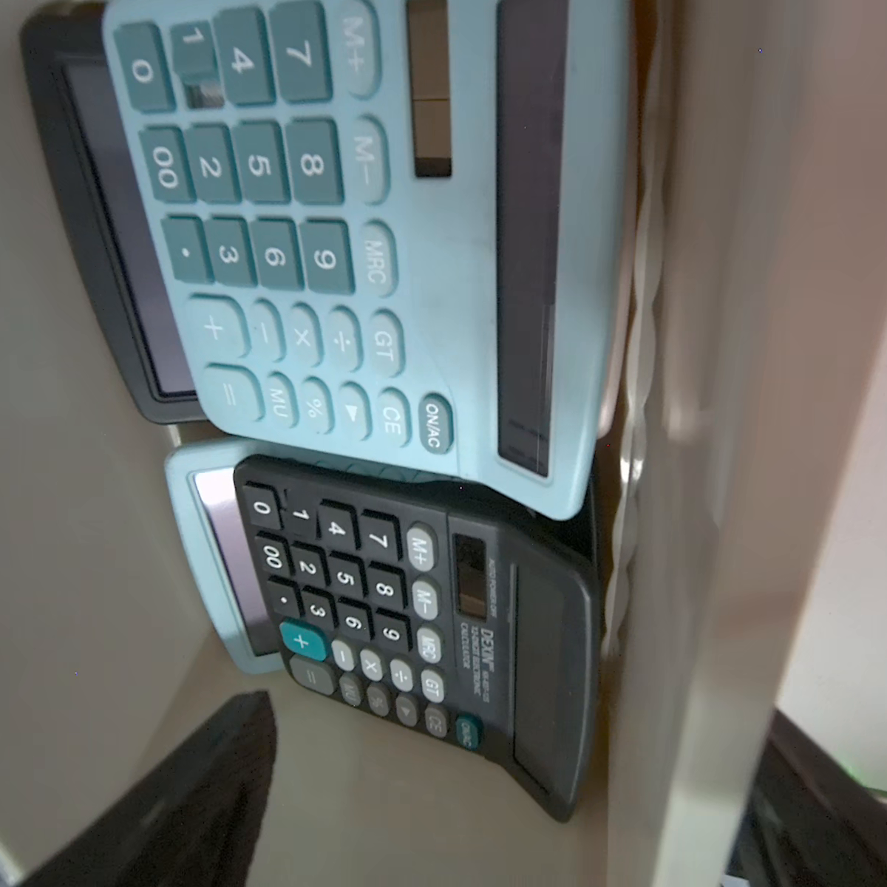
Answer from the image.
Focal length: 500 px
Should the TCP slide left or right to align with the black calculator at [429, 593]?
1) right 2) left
2) left
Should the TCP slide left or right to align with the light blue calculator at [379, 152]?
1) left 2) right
1) left
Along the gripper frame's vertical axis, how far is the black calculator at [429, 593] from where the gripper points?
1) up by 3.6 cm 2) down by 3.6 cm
2) down by 3.6 cm
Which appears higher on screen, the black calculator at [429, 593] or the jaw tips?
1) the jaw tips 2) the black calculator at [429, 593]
2) the black calculator at [429, 593]
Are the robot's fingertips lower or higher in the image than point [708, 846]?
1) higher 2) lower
1) higher
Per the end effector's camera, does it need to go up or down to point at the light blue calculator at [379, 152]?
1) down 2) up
2) up
